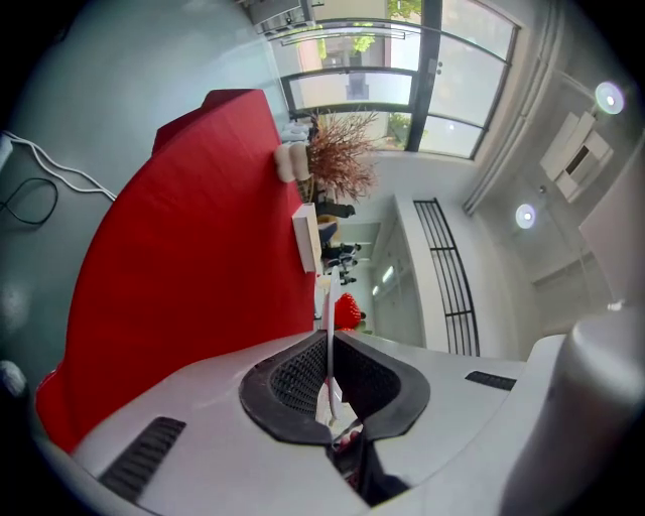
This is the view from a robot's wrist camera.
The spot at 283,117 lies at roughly 2.3 m from the camera.
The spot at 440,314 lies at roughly 2.4 m from the camera.
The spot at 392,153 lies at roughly 2.9 m from the camera.
